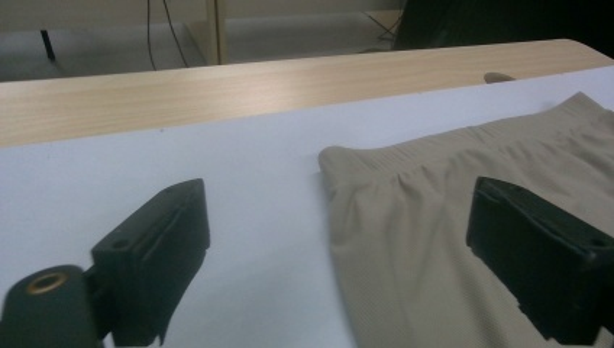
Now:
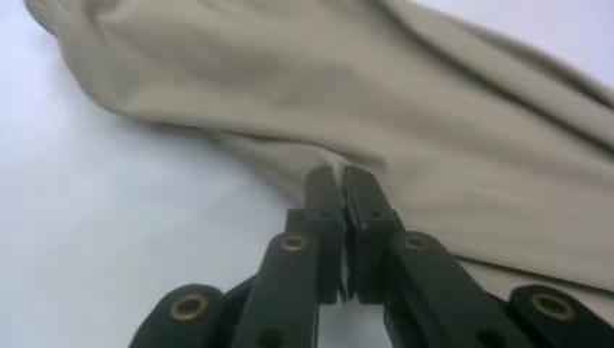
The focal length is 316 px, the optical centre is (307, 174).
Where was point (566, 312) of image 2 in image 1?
on the gripper
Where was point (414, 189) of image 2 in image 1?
out of view
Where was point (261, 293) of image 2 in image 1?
on the gripper
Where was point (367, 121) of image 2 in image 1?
out of view
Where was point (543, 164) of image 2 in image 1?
out of view
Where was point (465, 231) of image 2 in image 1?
out of view
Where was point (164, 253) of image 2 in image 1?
out of view
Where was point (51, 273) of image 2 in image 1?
out of view
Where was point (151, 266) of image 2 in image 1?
out of view
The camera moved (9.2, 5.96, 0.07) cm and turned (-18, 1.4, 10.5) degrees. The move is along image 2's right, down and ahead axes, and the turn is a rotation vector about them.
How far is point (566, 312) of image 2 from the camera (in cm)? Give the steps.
In image 1: it moves with the camera, so can't triangulate
Depth ≈ 5.7 cm
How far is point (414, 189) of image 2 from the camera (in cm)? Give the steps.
In image 1: out of view, so can't triangulate
Depth ≈ 11.1 cm
